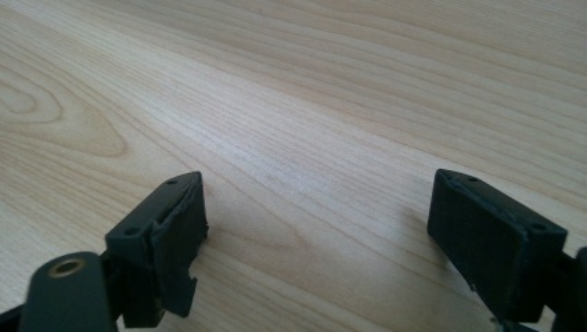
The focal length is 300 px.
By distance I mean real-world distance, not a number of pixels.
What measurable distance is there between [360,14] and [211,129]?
0.332 feet

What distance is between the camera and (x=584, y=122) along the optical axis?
0.404ft

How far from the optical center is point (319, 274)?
0.097 m

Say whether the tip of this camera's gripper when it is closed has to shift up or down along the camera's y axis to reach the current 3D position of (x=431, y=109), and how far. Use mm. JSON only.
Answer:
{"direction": "up", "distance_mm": 30}

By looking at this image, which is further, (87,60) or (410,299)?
(87,60)

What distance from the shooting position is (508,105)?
128 millimetres

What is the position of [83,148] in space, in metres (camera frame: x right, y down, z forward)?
(-0.085, -0.007, 0.122)

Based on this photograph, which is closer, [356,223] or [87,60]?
[356,223]

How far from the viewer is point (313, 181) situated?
4.44 inches

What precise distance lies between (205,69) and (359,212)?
0.315 feet

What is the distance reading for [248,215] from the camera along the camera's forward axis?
0.107 metres

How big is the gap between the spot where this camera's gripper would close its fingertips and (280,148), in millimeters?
21

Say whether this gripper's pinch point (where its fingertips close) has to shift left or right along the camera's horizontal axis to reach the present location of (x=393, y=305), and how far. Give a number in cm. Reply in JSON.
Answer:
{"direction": "right", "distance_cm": 2.2}

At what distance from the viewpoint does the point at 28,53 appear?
5.86 inches

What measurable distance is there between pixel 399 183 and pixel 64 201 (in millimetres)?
124

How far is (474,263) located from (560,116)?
0.098 m

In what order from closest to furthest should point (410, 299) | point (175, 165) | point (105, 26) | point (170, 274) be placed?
point (170, 274) < point (410, 299) < point (175, 165) < point (105, 26)

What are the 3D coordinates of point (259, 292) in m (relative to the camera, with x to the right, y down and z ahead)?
(-0.011, 0.040, 0.095)

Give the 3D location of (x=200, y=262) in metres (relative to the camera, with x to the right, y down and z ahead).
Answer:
(-0.031, 0.032, 0.100)

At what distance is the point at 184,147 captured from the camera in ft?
0.397

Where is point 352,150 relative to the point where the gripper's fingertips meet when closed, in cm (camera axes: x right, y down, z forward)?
(1.5, -1.3, 0.7)

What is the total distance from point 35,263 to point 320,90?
124mm

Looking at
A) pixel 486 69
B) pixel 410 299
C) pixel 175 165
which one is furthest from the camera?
pixel 486 69

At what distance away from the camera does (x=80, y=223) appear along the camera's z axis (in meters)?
0.106

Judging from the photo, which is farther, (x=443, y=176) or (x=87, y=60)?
(x=87, y=60)

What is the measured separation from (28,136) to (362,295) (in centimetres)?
14.6

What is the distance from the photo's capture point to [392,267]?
98mm
